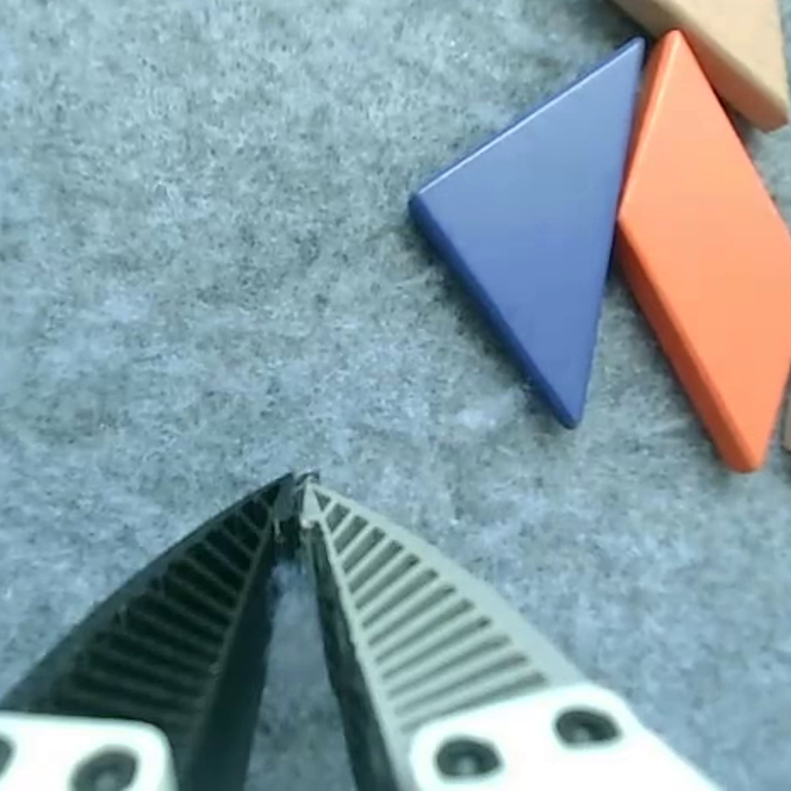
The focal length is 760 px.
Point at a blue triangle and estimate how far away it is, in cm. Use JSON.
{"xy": [540, 246], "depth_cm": 12.5}
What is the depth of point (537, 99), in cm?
13.5
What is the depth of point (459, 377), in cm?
13.2
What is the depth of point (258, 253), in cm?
13.2
